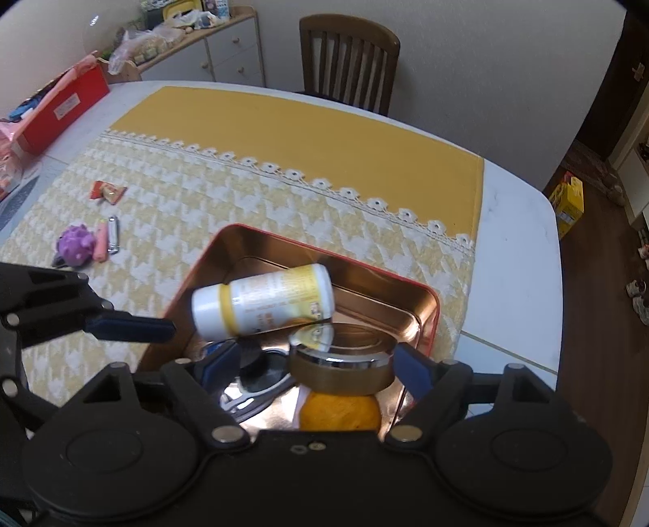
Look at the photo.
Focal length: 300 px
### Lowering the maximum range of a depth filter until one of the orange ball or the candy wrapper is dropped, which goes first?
the candy wrapper

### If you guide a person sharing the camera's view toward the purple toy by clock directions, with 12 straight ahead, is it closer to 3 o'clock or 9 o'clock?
9 o'clock

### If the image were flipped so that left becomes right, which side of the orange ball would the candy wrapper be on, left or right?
right

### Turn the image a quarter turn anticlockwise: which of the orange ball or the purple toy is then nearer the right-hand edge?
the orange ball

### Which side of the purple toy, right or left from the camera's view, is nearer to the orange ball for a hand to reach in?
right

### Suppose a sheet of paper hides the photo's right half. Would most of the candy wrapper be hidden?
no

